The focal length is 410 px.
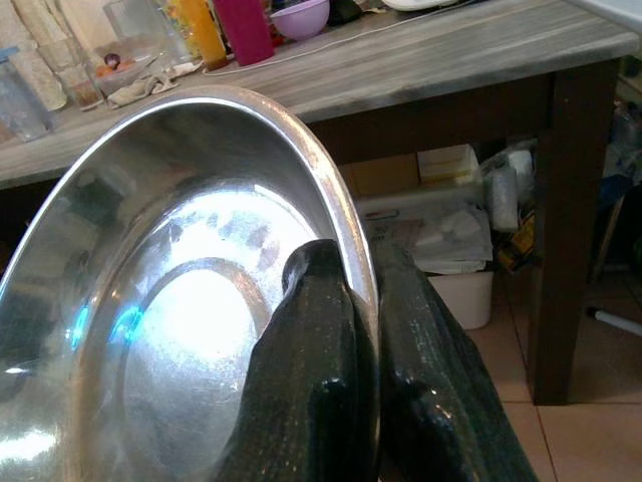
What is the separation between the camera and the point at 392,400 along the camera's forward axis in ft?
0.201

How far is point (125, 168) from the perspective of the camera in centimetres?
15.7

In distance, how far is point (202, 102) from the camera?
4.86 inches

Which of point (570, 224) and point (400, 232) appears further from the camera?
point (400, 232)

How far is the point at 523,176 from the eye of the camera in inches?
36.82

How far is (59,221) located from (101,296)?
0.035 metres

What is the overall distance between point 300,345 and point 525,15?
24.94 inches

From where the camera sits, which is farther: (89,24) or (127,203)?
(89,24)

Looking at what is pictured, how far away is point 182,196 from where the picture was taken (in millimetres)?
165

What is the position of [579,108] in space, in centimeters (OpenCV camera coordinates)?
(27.9, -13.5, 43.8)

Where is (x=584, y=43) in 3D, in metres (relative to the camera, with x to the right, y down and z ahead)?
(0.261, -0.189, 0.403)

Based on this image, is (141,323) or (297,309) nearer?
(297,309)

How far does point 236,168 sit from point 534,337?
75.8 cm

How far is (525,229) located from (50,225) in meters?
0.954

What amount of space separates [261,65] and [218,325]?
73.2 cm

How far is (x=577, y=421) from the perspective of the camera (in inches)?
31.12

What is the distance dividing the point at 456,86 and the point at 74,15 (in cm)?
111.4

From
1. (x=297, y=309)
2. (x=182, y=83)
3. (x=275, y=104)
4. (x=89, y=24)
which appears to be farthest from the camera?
(x=89, y=24)

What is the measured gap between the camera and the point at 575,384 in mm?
837

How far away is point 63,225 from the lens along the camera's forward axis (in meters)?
0.163

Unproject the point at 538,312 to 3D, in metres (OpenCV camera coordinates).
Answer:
(0.361, 0.130, 0.674)

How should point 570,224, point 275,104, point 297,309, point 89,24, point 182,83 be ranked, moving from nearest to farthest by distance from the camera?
point 297,309 → point 275,104 → point 570,224 → point 182,83 → point 89,24

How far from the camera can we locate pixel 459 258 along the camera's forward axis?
86.4cm
